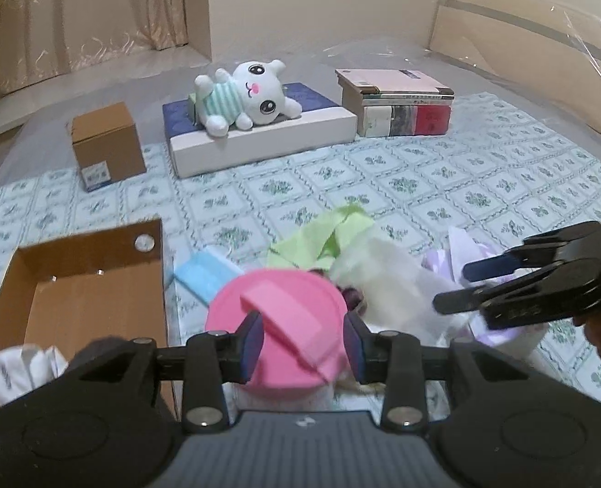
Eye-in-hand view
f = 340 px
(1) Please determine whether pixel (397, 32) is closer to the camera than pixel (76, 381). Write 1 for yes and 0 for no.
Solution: 0
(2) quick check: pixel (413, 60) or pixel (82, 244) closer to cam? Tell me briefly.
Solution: Pixel (82, 244) is in front.
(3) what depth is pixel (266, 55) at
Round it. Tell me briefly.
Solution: 1.3 metres, roughly.
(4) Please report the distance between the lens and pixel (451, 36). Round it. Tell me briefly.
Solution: It's roughly 1.5 metres from the lens.
